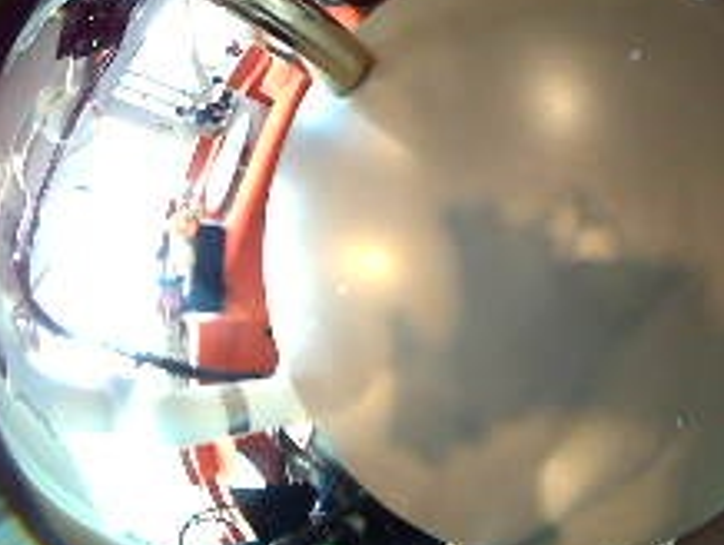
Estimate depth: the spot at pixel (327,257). 13.3 in.
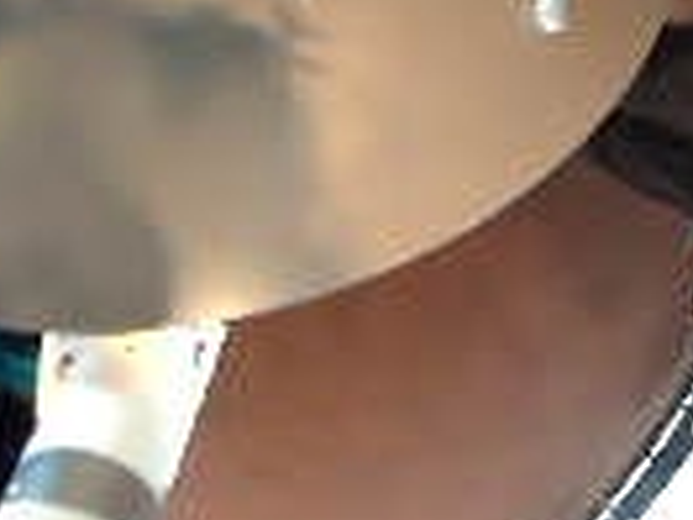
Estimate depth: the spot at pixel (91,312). 7.9 in.
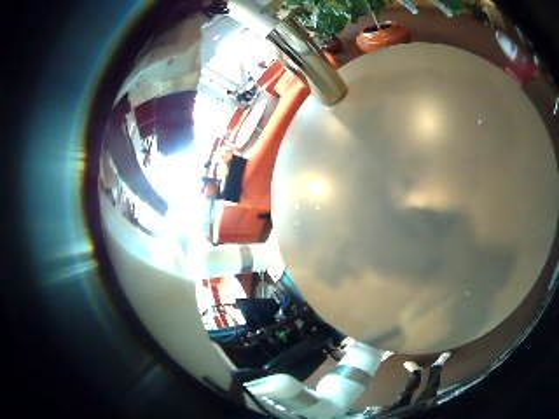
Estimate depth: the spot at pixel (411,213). 8.1 in.
